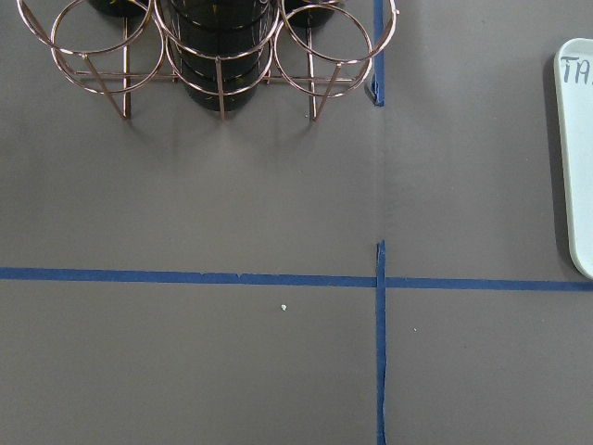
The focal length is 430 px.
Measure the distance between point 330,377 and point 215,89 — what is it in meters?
0.271

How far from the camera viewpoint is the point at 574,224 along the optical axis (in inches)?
17.49

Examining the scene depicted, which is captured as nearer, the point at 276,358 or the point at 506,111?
the point at 276,358

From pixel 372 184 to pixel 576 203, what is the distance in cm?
22.5

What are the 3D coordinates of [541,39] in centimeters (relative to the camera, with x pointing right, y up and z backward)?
(27.3, 20.7, -47.9)

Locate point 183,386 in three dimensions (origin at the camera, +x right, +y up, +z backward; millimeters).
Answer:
(-97, -139, -371)

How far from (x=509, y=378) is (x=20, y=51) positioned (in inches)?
21.68

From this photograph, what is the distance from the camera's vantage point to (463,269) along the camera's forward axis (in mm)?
426

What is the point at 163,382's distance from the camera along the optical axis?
36.9 centimetres

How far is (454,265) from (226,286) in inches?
8.75

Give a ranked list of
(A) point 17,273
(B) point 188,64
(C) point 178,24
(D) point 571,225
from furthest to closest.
1. (D) point 571,225
2. (A) point 17,273
3. (B) point 188,64
4. (C) point 178,24

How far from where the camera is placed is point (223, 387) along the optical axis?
0.376 metres

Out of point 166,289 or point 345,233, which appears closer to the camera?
point 166,289

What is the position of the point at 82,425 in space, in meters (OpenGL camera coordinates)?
(-0.177, -0.166, -0.354)

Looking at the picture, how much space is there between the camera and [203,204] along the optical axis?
395 mm

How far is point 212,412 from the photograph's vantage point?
0.371 meters

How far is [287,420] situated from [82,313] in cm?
19.9

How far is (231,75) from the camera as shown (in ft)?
1.128

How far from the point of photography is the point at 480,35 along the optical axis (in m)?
0.467

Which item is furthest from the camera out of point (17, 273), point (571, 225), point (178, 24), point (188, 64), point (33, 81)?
point (571, 225)

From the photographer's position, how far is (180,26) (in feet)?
0.987

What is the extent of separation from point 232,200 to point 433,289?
0.693ft

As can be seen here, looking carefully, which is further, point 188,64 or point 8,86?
point 8,86
